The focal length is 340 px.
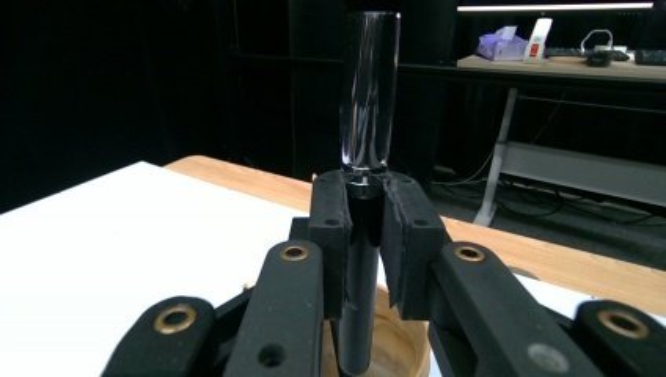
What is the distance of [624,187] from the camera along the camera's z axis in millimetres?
1293

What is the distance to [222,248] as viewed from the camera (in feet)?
1.13

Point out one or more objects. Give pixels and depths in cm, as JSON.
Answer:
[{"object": "pen", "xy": [369, 101], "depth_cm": 8.0}]

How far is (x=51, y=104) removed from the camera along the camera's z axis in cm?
97.6

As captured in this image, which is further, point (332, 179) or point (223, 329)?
point (332, 179)

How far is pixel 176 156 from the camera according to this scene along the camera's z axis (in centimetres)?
139.7

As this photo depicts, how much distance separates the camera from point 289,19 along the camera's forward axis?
1222mm

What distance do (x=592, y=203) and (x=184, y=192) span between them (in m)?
2.04

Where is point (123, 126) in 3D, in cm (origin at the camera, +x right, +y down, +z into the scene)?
(-72.4, -21.5, 117.5)

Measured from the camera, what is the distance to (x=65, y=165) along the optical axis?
41.01 inches

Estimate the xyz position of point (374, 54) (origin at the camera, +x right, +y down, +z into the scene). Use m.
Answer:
(0.010, -0.032, 0.082)

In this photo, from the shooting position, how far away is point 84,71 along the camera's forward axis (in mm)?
1033

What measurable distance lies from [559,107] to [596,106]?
114 millimetres

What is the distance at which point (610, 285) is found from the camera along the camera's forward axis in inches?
12.16

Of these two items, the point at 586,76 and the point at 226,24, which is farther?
the point at 226,24

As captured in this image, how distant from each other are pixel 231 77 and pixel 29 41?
61.6 centimetres

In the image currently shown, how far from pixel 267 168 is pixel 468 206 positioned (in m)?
1.05

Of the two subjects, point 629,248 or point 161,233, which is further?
point 629,248
